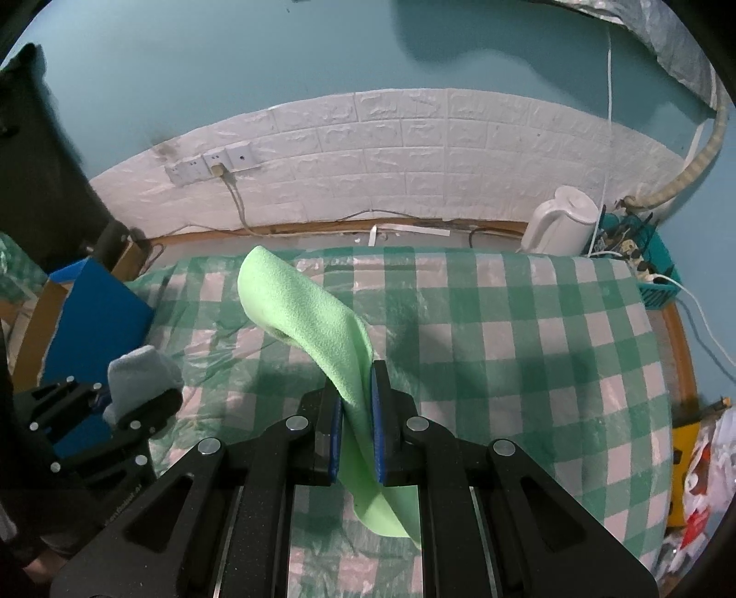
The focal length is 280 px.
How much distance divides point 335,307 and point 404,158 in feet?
2.056

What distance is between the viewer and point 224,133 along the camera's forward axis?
0.590 m

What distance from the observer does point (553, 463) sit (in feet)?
0.544

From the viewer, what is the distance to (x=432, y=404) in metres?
0.219

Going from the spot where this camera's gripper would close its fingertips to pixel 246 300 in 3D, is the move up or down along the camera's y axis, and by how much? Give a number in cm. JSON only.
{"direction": "up", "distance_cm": 3.5}

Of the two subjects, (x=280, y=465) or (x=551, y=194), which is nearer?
(x=280, y=465)

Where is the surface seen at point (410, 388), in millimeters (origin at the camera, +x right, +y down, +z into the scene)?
(46, 76, 229)

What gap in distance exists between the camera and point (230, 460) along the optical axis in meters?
0.062

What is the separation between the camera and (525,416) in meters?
0.196

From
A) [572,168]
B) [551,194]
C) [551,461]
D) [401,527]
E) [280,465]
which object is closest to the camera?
[280,465]

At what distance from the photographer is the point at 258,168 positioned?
0.689m

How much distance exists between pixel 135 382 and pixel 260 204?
0.770m

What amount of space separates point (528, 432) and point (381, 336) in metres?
0.160

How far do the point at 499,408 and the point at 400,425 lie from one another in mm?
180

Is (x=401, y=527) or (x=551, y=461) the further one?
(x=551, y=461)

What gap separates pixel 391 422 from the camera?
0.074 meters

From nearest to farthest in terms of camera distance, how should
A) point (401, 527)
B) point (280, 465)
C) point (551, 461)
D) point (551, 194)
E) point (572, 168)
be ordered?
point (280, 465)
point (401, 527)
point (551, 461)
point (572, 168)
point (551, 194)

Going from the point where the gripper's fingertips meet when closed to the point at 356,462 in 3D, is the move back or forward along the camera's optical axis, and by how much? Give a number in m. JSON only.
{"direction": "back", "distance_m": 0.030}

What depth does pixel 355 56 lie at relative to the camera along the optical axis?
16.44 inches

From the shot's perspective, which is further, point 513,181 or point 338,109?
point 513,181

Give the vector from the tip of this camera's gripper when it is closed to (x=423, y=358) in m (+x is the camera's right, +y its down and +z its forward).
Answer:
(0.058, 0.016, 0.110)

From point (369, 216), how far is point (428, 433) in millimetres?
786

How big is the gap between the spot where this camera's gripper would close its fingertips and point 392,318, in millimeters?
133

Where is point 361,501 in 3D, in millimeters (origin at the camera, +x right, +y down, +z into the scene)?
(2, 89, 101)

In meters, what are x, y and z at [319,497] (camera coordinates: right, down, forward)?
(-0.030, 0.161, 0.187)

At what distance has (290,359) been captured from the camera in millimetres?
253

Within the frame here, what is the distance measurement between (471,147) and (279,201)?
550mm
